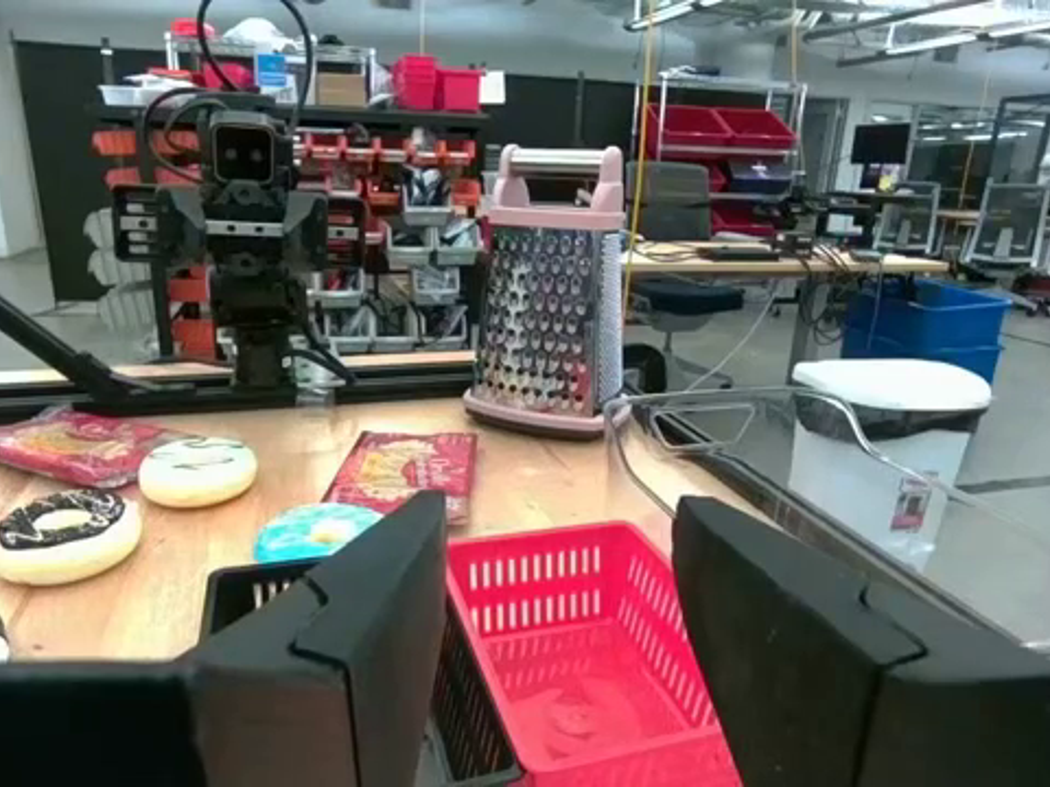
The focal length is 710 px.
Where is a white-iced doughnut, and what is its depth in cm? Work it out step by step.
Location: (202, 468)
Edge pixels: (138, 472), (254, 472)
Size in pixels = 254 - 138 = 116 px
Physical size ≈ 8.1 cm
Distance from the camera = focal length · physical size / size in pixels = 710 · 8.1 / 116 = 49.6 cm
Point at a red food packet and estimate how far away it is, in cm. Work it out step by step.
Location: (394, 466)
Edge pixels: (344, 463), (470, 480)
Size in pixels = √((470 - 344)² + (480 - 463)²) = 127 px
Physical size ≈ 10.7 cm
Distance from the camera = focal length · physical size / size in pixels = 710 · 10.7 / 127 = 59.8 cm
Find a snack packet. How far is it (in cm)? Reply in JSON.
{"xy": [84, 449], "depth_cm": 56.5}
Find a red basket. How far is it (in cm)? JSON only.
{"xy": [760, 130], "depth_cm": 459.0}
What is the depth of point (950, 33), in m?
4.822
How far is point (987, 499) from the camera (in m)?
2.492
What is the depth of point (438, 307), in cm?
244.3
